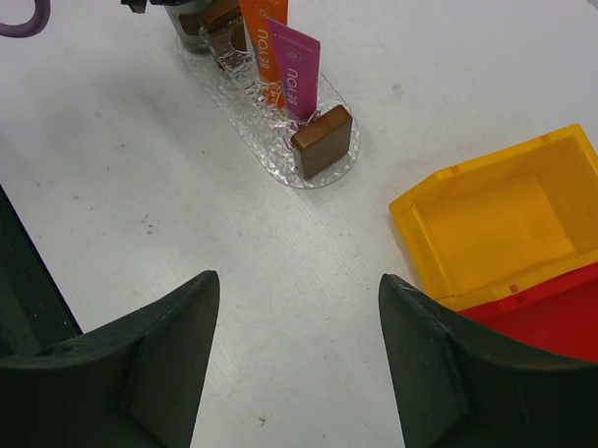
Q1. How far is the pink toothpaste beyond where the jaws currently end, along the gripper axis?
[a] 21.3 centimeters [b] 12.9 centimeters
A1. a

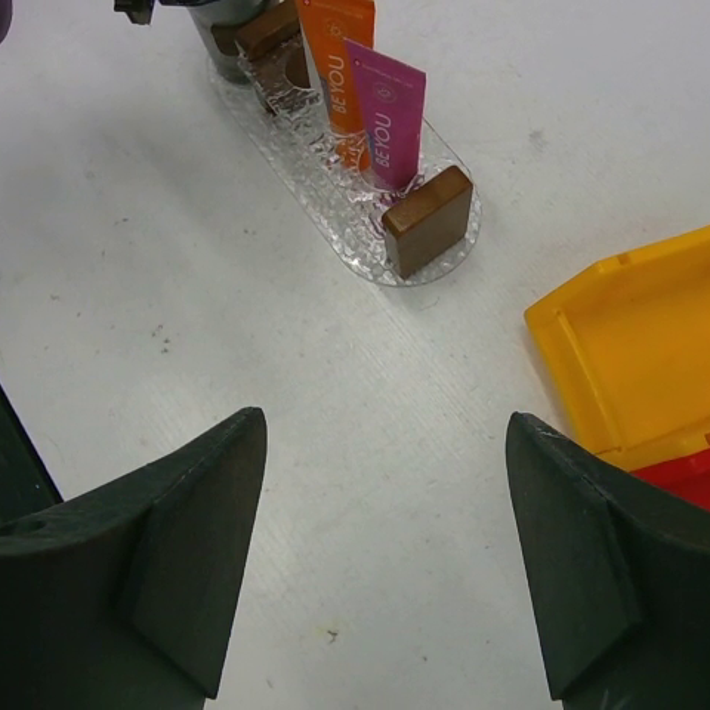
Q2. How far is the pink toothpaste at (389, 88) beyond where the jaws currently end, along the gripper axis?
[a] 21.4 centimeters [b] 128.6 centimeters [c] 70.8 centimeters [d] 38.9 centimeters
A2. a

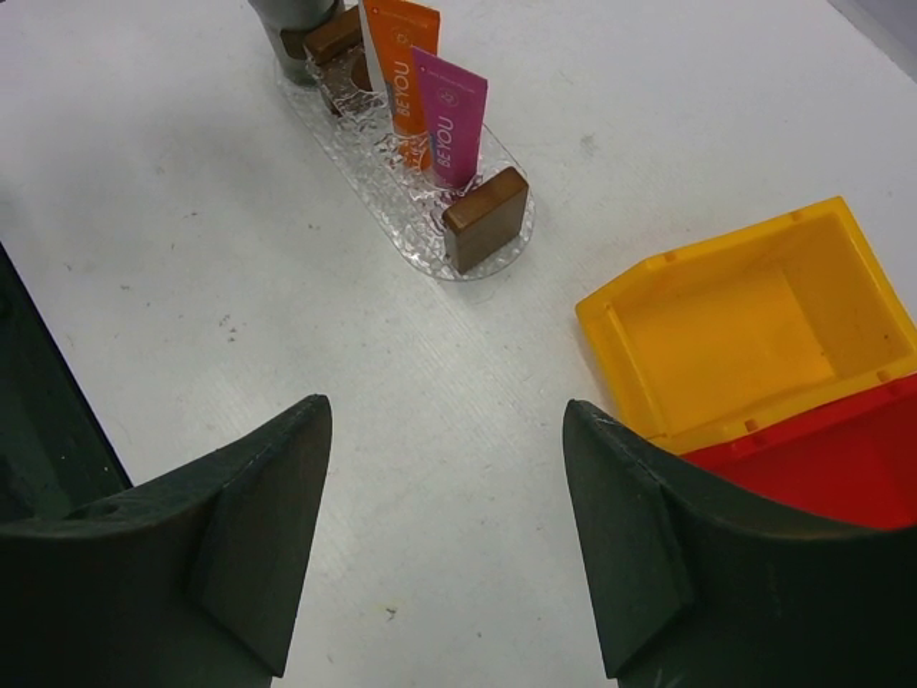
Q3. How far is the pink toothpaste at (453, 93) beyond where the jaws currently end, along the gripper axis?
[a] 13.7 centimeters [b] 22.1 centimeters
A3. b

